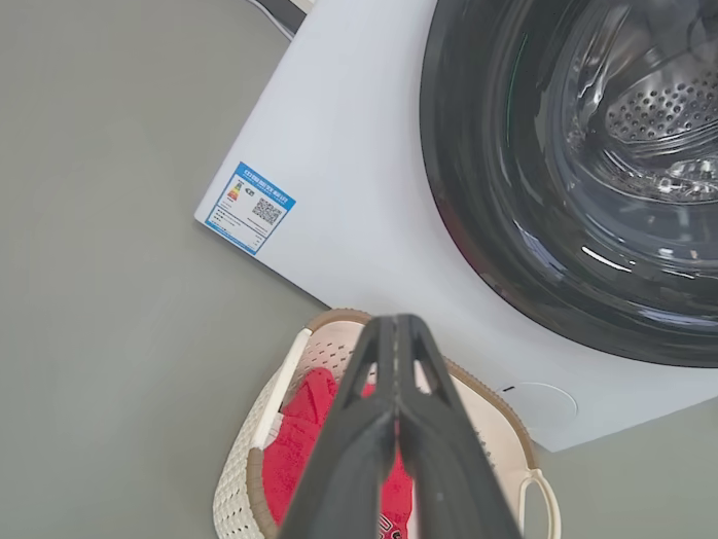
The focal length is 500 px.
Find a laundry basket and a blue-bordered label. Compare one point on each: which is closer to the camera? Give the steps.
Laundry basket: at (324, 340), depth ≈ 51.2 cm
Blue-bordered label: at (251, 207), depth ≈ 56.4 cm
Compare the depths: 51.2 < 56.4
Closer: laundry basket
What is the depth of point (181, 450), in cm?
47.3
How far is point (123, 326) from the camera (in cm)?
51.0
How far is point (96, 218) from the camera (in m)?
0.556
